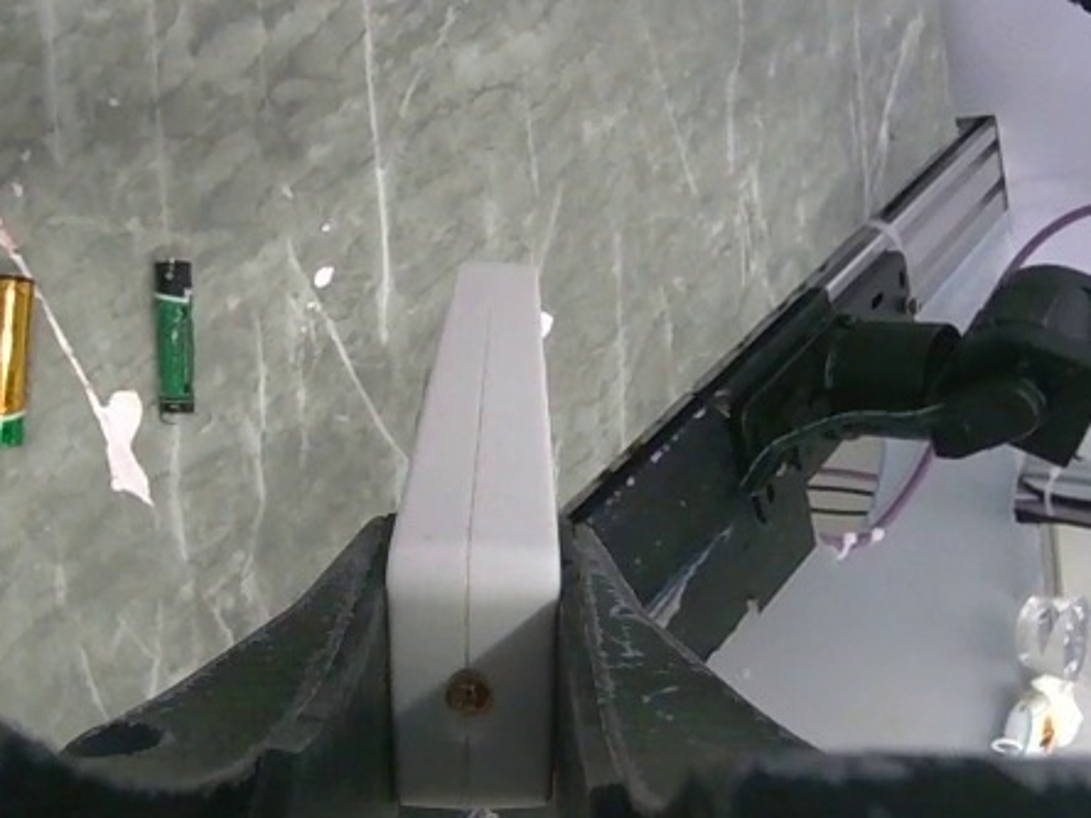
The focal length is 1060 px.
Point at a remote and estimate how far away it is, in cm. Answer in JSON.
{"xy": [480, 438], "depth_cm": 14.4}
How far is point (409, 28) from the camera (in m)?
0.356
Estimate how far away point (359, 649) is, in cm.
9.7
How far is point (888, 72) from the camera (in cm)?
62.3
